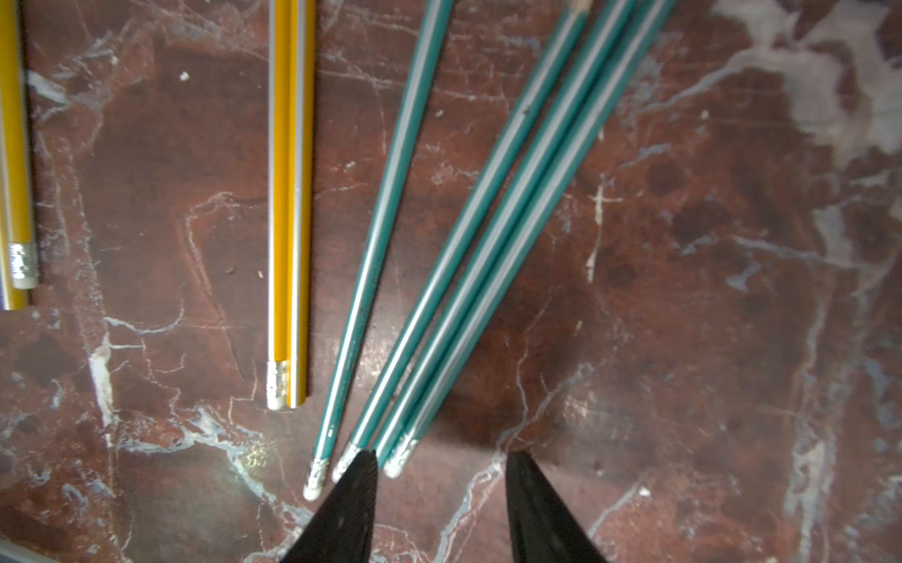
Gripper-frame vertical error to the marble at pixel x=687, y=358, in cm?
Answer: 2.3 cm up
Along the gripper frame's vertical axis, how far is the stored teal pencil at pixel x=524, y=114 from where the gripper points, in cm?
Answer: 8.8 cm up
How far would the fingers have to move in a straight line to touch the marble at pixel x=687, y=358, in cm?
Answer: about 8.3 cm
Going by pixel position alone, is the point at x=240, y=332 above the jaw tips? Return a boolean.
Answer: true
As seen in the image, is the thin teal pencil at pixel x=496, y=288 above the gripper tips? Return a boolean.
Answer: true
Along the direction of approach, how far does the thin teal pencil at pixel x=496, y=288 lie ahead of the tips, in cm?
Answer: about 2.7 cm
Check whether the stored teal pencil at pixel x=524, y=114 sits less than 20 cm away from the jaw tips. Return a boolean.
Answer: true
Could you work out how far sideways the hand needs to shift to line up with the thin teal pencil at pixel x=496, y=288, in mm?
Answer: 17 mm right
